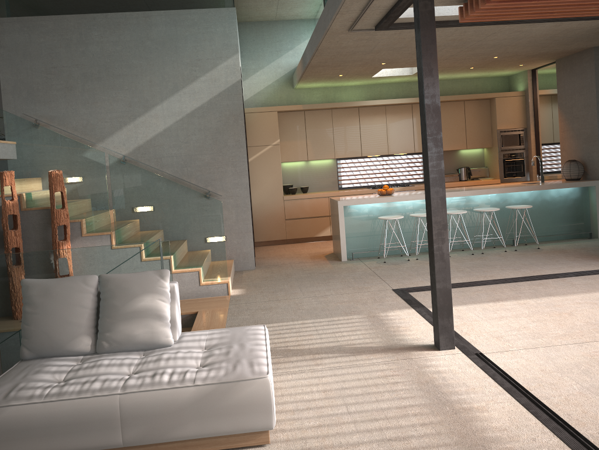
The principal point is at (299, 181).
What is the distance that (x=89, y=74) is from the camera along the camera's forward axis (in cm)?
726

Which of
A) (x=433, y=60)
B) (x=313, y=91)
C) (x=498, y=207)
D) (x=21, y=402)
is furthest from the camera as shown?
(x=313, y=91)

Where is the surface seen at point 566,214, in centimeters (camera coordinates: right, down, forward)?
(421, 52, 814)

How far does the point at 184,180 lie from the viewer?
7.31m

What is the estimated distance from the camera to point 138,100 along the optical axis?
733 cm

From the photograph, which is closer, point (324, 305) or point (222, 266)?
point (324, 305)

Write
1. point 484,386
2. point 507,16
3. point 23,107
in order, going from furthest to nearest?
point 23,107, point 507,16, point 484,386

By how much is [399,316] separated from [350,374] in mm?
1368

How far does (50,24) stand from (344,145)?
532cm

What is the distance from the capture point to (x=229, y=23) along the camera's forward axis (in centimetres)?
741

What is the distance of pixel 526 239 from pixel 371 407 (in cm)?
566

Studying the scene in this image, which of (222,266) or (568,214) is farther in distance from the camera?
(568,214)

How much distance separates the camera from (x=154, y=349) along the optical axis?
3.31m

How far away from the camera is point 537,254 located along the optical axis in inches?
283

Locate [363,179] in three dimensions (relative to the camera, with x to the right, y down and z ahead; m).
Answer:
(1.30, -0.04, 10.52)

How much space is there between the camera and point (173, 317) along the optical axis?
348 centimetres

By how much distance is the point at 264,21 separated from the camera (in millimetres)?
10092

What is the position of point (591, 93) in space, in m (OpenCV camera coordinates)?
(4.55, -1.37, 8.05)

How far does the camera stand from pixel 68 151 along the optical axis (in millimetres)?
5987

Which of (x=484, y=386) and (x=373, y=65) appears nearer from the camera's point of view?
(x=484, y=386)

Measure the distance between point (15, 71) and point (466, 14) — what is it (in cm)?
597

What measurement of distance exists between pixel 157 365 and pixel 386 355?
1.78 metres

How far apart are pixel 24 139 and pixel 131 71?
191 cm
